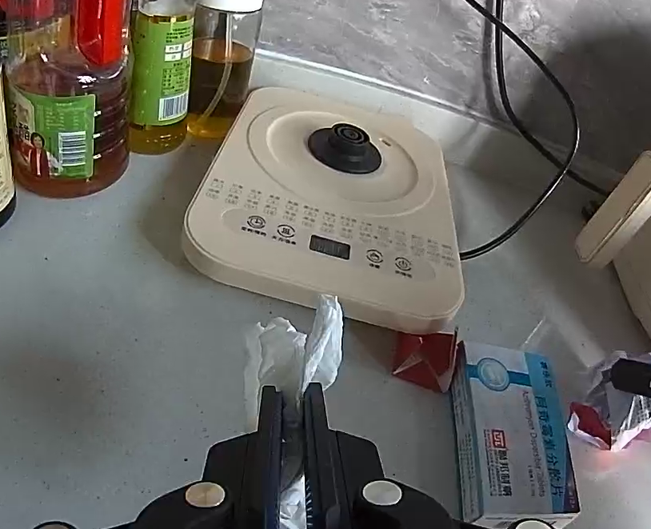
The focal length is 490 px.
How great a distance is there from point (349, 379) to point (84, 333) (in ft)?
0.47

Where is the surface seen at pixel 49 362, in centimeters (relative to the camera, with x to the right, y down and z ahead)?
(-13.5, 4.8, 21.2)

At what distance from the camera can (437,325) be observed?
27.2cm

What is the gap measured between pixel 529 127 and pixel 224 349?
36.9 centimetres

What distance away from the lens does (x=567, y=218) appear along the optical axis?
1.519 feet

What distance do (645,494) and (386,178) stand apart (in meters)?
0.29

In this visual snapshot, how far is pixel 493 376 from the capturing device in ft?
0.85

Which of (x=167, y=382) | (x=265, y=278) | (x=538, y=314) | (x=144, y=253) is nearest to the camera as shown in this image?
(x=167, y=382)

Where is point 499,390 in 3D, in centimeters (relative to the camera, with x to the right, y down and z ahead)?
(9.6, 6.8, 25.2)

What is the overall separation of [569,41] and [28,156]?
45.0cm

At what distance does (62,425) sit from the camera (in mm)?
193

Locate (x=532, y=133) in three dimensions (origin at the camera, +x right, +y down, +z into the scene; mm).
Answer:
(208, -131, 450)

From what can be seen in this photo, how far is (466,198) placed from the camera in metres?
0.42

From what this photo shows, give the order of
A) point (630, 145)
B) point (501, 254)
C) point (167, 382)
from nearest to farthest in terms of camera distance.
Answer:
point (167, 382) < point (501, 254) < point (630, 145)

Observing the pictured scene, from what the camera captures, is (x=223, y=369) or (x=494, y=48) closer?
(x=223, y=369)

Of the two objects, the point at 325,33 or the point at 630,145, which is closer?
the point at 325,33

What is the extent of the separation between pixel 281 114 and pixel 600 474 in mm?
348

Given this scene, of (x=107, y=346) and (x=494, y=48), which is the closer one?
(x=107, y=346)

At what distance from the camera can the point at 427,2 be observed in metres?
0.37

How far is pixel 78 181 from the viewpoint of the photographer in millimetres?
282

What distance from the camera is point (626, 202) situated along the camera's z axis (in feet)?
1.10

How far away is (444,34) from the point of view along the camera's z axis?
38.9 cm

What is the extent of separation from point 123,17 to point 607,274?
0.44 m
